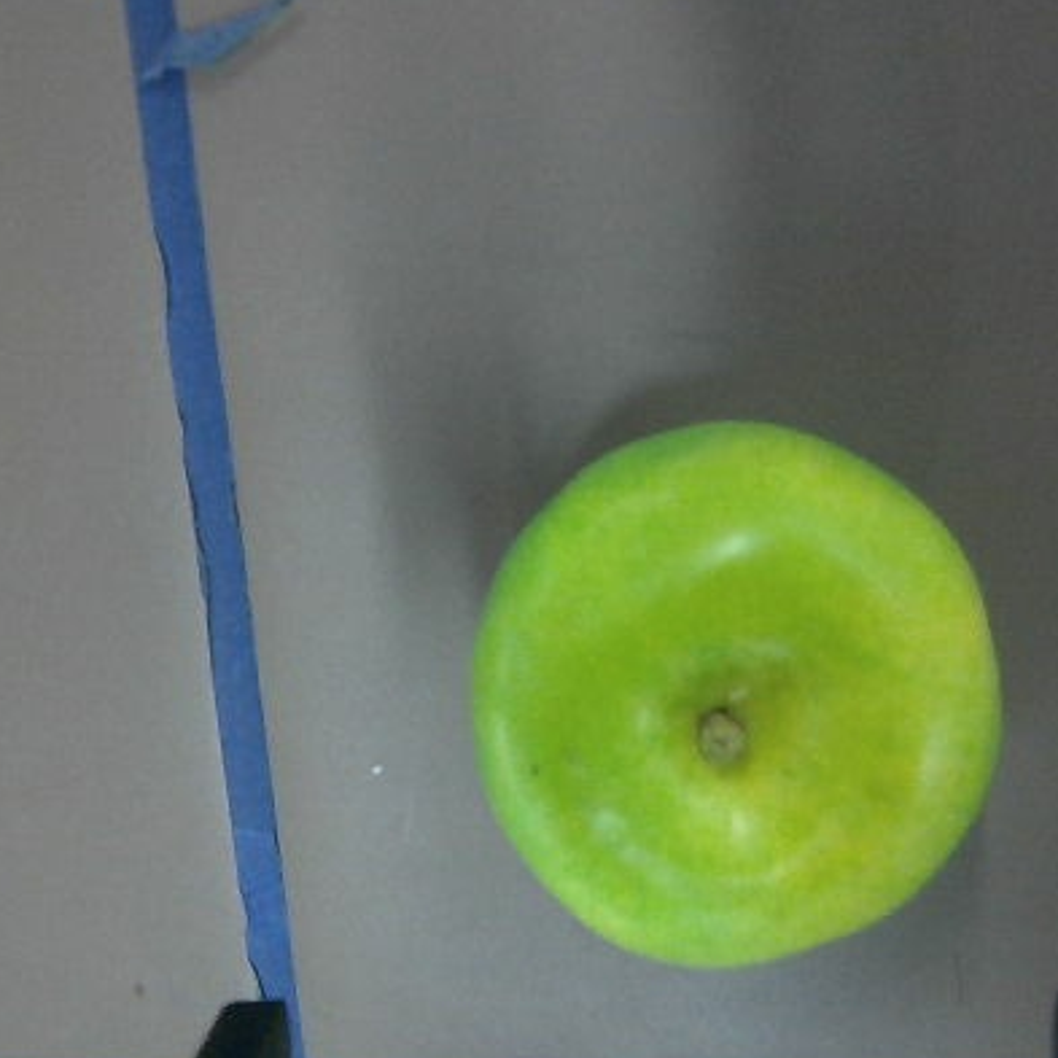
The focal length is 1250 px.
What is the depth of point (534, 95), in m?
0.216
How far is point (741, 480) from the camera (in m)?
0.164
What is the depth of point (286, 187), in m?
0.224
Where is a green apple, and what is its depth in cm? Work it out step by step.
Position in the image: (736, 703)
Opposite edges: (668, 432), (798, 951)
Size in the image = √((798 − 668)² + (951 − 432)²) = 535 px
Physical size ≈ 7.3 cm
Distance = focal length × physical size ÷ size in the image = 1250 × 7.3 ÷ 535 = 17.1 cm
